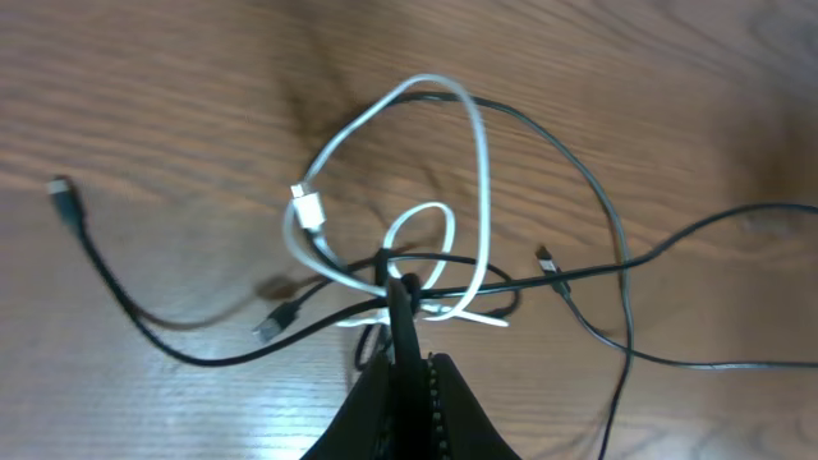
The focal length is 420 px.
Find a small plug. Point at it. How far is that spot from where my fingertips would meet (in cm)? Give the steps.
Where the fingertips would meet: pixel (407, 377), depth ≈ 9.5 cm
Small plug: pixel (279, 318), depth ≈ 29.4 cm
Forward = object depth − fingertip depth = 29.4 − 9.5 = 19.9 cm
Right of the fingertips ≈ -9.3 cm
Down from the fingertips ≈ 2.9 cm
Distance = √(forward² + right² + down²) = √(19.9² + (-9.3)² + 2.9²) = 22.2 cm
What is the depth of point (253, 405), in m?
0.291
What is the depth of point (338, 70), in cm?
30.1
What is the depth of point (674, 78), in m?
0.410
